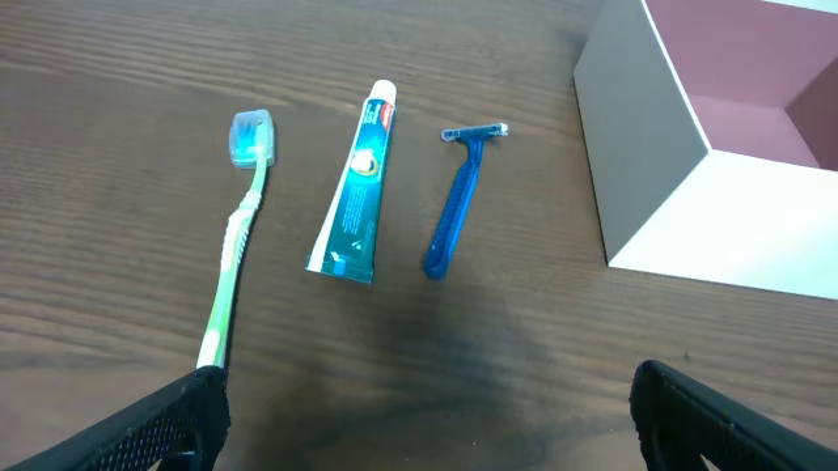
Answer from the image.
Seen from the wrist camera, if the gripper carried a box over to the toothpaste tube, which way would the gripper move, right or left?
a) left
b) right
a)
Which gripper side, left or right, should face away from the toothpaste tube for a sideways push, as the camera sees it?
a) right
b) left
a)
